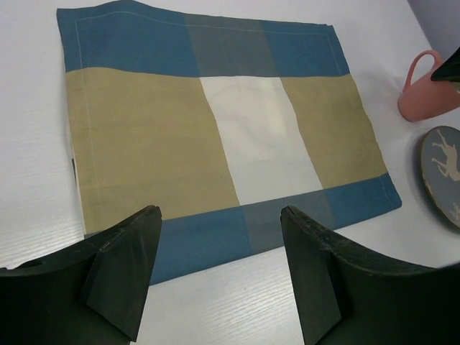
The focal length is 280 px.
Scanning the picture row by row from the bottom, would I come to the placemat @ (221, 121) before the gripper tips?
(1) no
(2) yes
1
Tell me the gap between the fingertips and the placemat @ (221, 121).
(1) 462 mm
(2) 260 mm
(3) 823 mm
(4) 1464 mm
2
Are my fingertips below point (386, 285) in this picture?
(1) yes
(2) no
2
